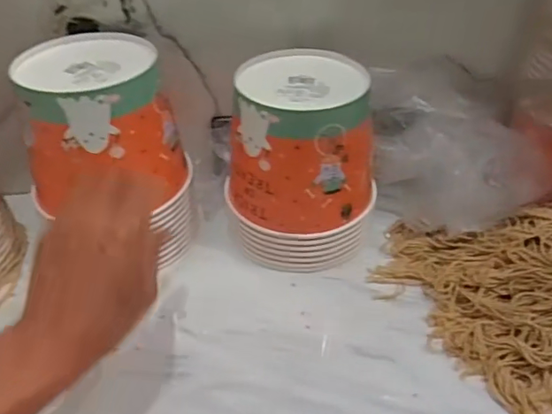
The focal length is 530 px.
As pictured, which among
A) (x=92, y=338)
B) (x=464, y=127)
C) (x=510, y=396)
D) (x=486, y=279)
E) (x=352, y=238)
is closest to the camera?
(x=92, y=338)

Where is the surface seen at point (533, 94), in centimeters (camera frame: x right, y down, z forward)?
(26.7, -11.7, 54.9)

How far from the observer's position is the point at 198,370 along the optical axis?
18.05 inches

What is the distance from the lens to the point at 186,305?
0.52 metres

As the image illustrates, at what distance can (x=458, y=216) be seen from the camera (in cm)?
56.6

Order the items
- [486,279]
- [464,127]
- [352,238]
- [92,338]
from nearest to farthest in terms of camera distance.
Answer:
[92,338] → [486,279] → [352,238] → [464,127]

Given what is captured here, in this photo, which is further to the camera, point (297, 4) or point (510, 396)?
point (297, 4)

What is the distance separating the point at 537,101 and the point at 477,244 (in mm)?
159

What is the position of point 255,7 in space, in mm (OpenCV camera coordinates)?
(-24, -233, 621)

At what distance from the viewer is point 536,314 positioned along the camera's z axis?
0.47 m

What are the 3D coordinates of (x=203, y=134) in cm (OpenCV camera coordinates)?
(-8.7, -8.6, 63.3)

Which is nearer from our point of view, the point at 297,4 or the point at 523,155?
the point at 523,155

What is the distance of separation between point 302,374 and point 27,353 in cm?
22.6

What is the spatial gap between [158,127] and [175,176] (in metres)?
0.06

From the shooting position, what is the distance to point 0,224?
1.764 ft

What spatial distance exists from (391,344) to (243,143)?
229 millimetres

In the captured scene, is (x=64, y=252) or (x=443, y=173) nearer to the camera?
(x=64, y=252)

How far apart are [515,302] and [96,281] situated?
0.36 meters

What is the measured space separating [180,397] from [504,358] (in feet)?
0.91

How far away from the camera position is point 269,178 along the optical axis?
499mm

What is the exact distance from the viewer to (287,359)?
46.6cm

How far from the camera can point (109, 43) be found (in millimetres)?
515

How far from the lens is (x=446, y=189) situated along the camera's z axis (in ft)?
1.87
